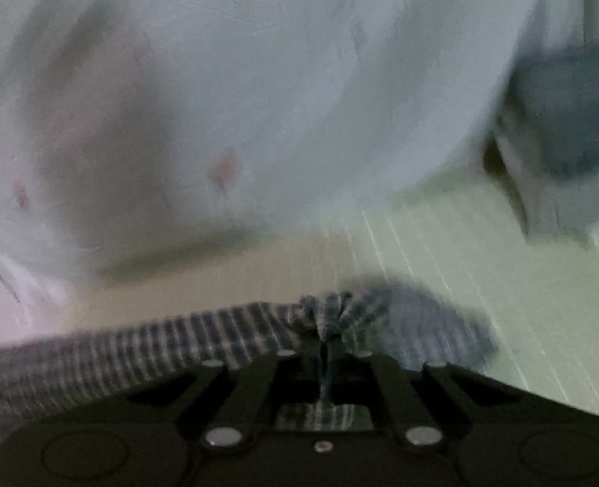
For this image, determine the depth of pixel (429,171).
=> 53.8 cm
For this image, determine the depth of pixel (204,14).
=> 32.8 cm
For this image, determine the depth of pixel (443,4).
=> 33.8 cm
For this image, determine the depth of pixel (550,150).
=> 34.6 cm
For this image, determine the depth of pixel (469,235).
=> 47.2 cm
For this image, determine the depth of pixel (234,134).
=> 45.2 cm
